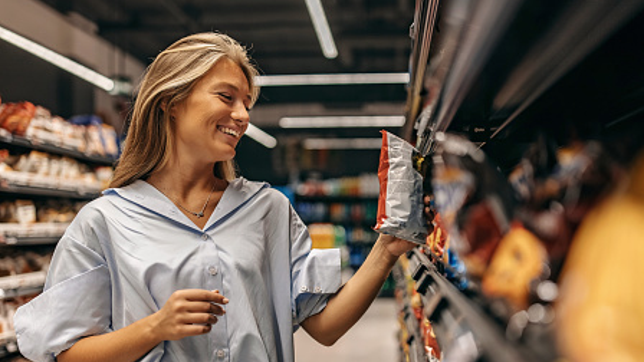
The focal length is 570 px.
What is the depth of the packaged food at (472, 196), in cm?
81.1
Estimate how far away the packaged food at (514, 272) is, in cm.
66.3
